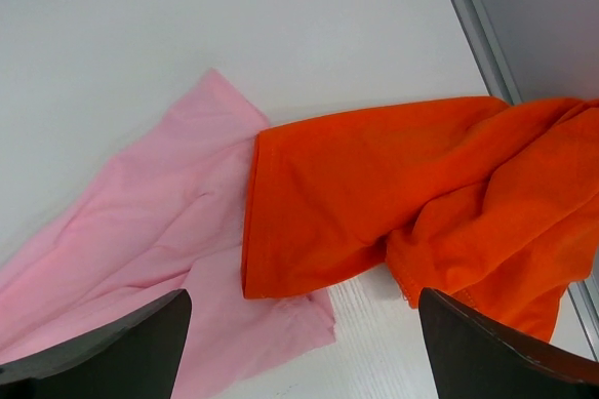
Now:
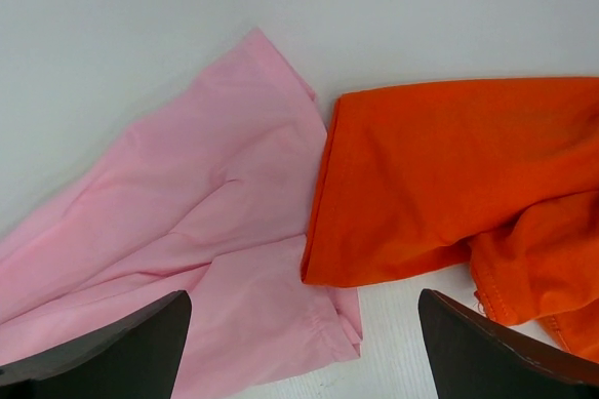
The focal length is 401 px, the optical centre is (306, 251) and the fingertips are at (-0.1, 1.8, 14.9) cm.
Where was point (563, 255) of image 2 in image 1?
[458, 238]
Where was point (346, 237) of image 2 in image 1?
[277, 252]
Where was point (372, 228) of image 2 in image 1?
[300, 240]
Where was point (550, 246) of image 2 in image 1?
[447, 232]
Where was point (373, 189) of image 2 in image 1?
[296, 207]
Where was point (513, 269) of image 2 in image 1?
[420, 255]
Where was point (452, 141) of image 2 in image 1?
[356, 158]
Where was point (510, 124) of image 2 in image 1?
[400, 140]
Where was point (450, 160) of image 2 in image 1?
[356, 174]
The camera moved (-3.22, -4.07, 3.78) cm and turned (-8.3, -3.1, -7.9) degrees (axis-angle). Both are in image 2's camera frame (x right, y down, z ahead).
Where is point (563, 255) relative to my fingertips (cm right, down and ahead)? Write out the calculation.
Same point in image 1: (458, 238)
Lens distortion: small
Without the rotation = (458, 238) rotated by (8.3, 3.1, 7.9) degrees = (490, 202)
Disparity in x = 490 - 563 = -73 px
Pixels from centre = 490 - 306 = 184 px
Depth = (focal length × move right - pixels from centre × move ahead) / disparity = (401 × (-3.22) - 184 × 3.78) / (-73) = (-1291.22 - 695.52) / (-73) = -1986.74 / (-73) = 27.2 cm
Right of the camera ≈ 17.6 cm
Down from the camera ≈ 0.3 cm
Offset = (right, down, depth) - fingertips = (17.6, 0.3, 27.2) - (-0.1, 1.8, 14.9) = (17.7, -1.5, 12.3) cm
Between the fingers? no
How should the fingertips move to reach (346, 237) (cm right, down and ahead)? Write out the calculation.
Same point in image 1: (277, 252)
Lens distortion: small
Without the rotation = (277, 252) rotated by (8.3, 3.1, 7.9) degrees = (303, 191)
Disparity in y = 191 - 237 = -46 px
Pixels from centre = 191 - 251 = -60 px
Depth = (focal length × move down - pixels from centre × move ahead) / disparity = (401 × (-4.07) - (-60) × 3.78) / (-46) = (-1632.07 - (-226.8)) / (-46) = -1405.27 / (-46) = 30.5 cm
Right of the camera = (x - centre x) × depth / focal length = (346 - 306) × 30.5 / 401 = 3.0 cm
Down from the camera = (y - centre y) × depth / focal length = (237 - 251) × 30.5 / 401 = -1.1 cm
Offset = (right, down, depth) - fingertips = (3.0, -1.1, 30.5) - (-0.1, 1.8, 14.9) = (3.1, -2.9, 15.6) cm
Between the fingers? no
